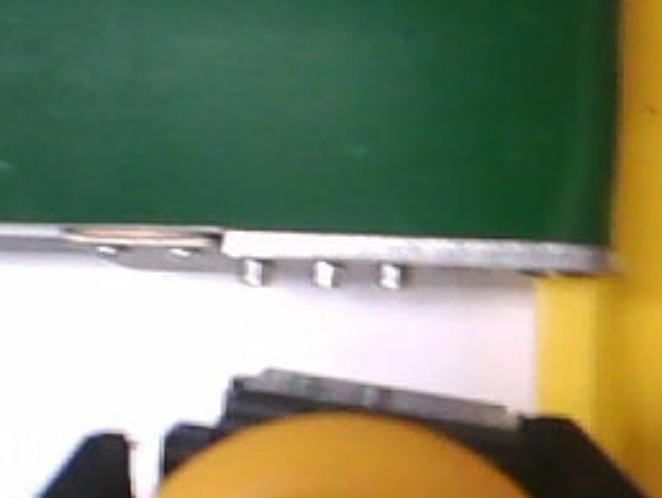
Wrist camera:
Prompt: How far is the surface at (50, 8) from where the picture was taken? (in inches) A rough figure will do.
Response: Close to 10 in.

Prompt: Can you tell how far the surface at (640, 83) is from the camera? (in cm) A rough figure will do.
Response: Maybe 32 cm.

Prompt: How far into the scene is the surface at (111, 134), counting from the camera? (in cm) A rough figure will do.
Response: It's roughly 26 cm from the lens.

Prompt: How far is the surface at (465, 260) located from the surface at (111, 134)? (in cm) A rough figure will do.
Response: That's roughly 8 cm.

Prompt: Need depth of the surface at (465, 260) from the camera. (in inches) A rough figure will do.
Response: 10 in from the camera.

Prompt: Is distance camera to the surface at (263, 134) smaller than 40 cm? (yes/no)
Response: Yes.

